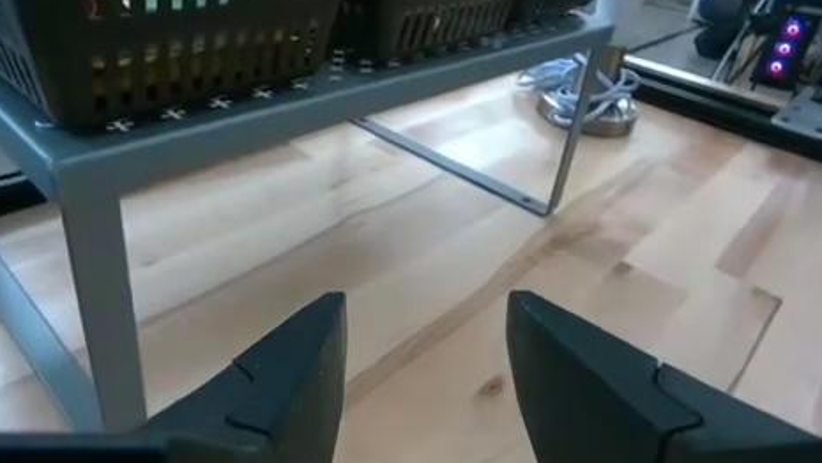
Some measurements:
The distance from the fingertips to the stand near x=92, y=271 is 10.1 centimeters.
